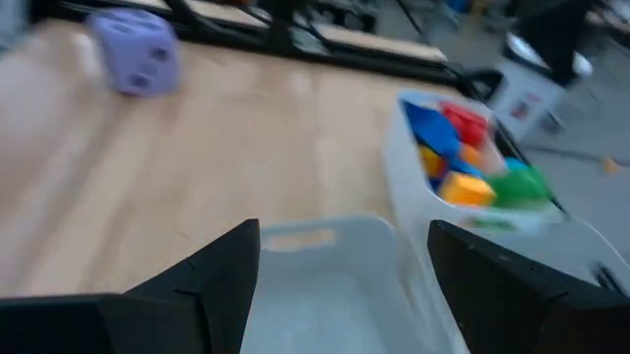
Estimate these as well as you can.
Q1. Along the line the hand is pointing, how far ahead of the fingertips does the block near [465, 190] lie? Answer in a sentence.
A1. The forward distance from the fingertips along the tool axis to the block near [465, 190] is 6 in.

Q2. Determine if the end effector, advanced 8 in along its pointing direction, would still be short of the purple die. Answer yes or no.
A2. Yes

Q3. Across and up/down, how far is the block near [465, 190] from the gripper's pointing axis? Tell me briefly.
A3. Move the gripper 5 in right and 2 in down.

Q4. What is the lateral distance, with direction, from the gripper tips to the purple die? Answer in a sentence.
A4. The lateral move that lines the hand up with the purple die is 9 in left.

